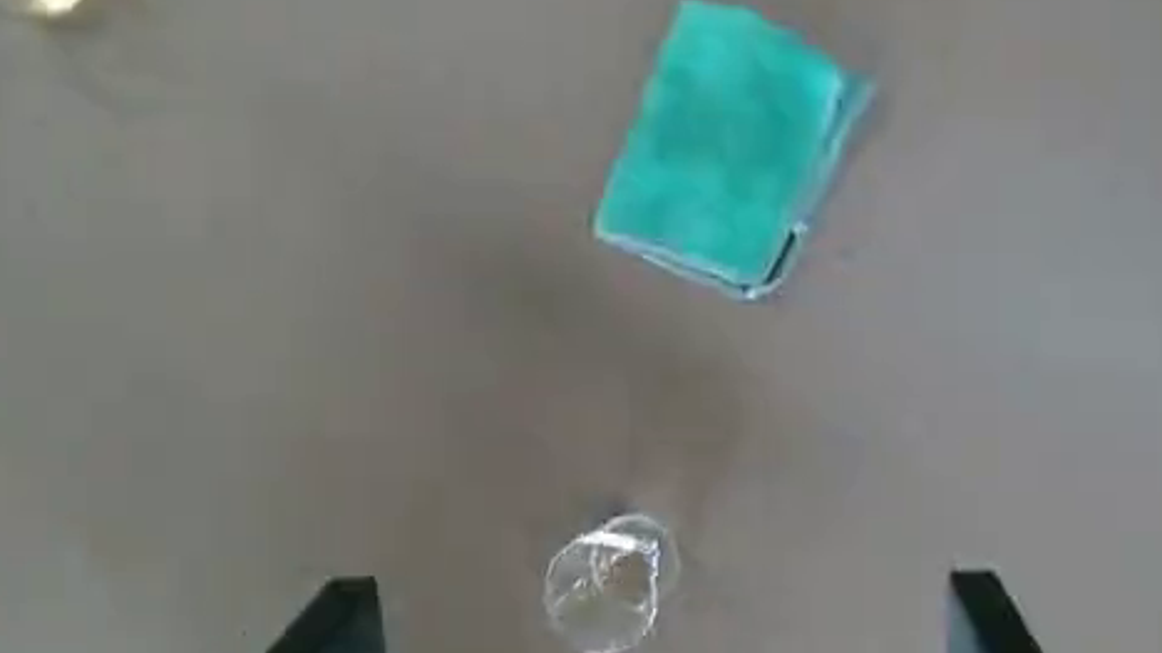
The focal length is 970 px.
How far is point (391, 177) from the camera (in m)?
0.591
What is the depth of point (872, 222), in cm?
53.9
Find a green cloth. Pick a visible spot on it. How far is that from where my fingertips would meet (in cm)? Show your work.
Where the fingertips would meet: pixel (673, 579), depth: about 15.6 cm
Green cloth: pixel (748, 115), depth: about 53.5 cm
Forward = object depth - fingertip depth = 53.5 - 15.6 = 37.9 cm
Right of the fingertips: about 2.1 cm
Down from the fingertips: about -12.5 cm
Distance = sqrt(forward^2 + right^2 + down^2) = sqrt(37.9^2 + 2.1^2 + (-12.5)^2) = 40.0 cm
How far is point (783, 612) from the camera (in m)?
0.534
